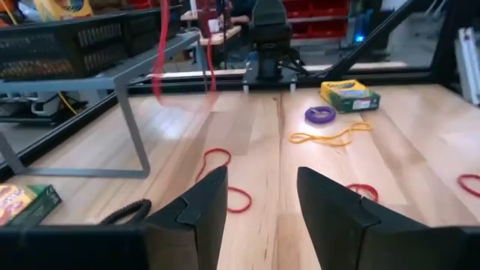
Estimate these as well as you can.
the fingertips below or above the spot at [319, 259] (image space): Above.
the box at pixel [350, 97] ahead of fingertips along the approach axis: 327 millimetres.
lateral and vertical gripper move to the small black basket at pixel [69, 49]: Left: 181 millimetres, up: 56 millimetres.
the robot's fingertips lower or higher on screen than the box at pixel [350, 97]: Lower.
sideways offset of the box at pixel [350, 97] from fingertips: Right: 179 millimetres.
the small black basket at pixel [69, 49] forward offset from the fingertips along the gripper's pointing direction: 156 millimetres.
